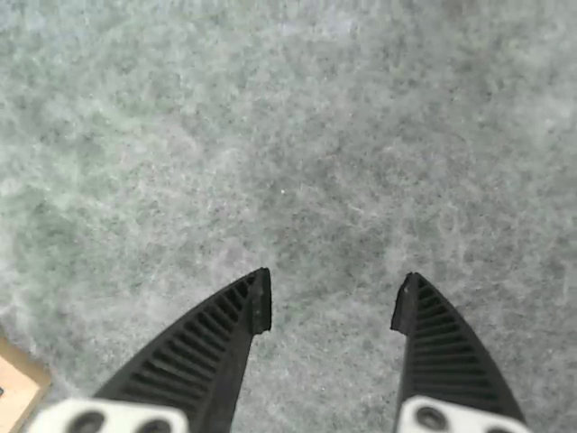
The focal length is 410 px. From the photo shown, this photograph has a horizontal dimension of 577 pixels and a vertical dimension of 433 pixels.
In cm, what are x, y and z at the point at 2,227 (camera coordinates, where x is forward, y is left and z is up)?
(14.7, 10.7, -0.4)

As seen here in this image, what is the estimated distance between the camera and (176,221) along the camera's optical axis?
0.467ft

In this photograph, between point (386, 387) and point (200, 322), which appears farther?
point (386, 387)

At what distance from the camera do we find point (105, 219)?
0.471ft

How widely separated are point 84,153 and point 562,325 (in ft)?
0.568

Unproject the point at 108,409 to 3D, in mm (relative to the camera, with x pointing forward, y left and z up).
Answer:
(73, 34, -35)

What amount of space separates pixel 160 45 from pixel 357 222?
90 mm

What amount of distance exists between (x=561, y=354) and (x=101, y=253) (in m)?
0.161

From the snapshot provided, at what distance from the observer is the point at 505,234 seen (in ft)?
0.443

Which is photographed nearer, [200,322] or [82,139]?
[200,322]

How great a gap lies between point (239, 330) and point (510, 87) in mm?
114

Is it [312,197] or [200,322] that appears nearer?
[200,322]

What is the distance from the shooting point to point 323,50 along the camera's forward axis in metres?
0.136

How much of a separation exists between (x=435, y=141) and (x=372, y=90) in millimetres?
27

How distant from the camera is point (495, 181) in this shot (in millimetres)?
134

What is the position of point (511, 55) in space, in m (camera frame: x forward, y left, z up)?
(0.133, -0.069, 0.053)

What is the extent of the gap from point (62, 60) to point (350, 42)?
99 mm

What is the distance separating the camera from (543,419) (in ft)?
0.451

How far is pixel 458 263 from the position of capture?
0.136 metres

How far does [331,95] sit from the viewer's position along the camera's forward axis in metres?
0.137

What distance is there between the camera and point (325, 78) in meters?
0.137
